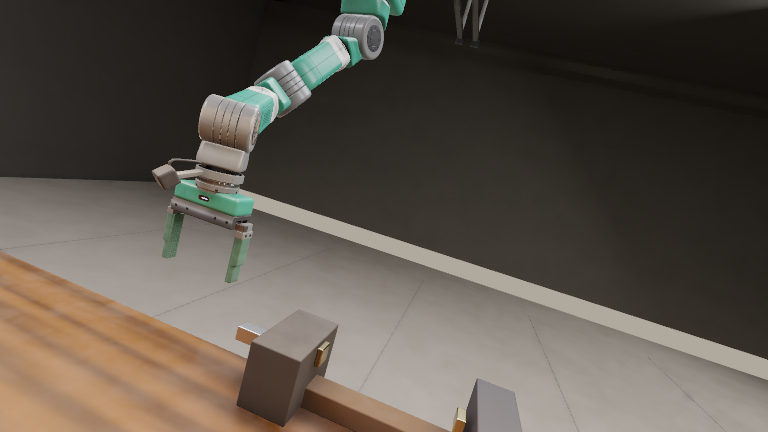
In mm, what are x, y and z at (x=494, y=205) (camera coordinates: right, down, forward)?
(1773, -168, 5905)

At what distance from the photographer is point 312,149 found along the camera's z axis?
21.626ft

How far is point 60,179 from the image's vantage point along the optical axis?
422.3 cm

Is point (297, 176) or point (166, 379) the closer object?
point (166, 379)

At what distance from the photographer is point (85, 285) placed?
216.3 cm

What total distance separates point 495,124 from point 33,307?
5.981m

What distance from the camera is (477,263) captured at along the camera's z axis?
6.026 meters

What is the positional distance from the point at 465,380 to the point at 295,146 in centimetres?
536.3

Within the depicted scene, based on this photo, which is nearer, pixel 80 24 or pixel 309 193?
pixel 80 24

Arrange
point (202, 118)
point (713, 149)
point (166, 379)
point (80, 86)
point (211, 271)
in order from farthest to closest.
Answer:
1. point (713, 149)
2. point (80, 86)
3. point (211, 271)
4. point (202, 118)
5. point (166, 379)

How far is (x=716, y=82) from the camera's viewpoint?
5016 mm

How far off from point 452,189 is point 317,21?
3.755 metres

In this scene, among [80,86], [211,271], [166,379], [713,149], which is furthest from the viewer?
[713,149]

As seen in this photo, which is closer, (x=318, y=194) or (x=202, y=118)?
(x=202, y=118)

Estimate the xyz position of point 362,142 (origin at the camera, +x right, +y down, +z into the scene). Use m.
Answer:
(-0.372, -1.270, 6.363)

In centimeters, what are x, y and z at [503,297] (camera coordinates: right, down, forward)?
(146.5, 99.9, 451.3)

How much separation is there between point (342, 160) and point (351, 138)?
1.353 feet

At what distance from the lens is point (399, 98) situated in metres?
6.162

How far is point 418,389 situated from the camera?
2.058 metres

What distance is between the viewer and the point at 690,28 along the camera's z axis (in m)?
3.973

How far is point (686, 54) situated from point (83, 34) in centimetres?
702.5

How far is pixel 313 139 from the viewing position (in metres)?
6.575

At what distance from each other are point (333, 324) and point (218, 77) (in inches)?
261.33
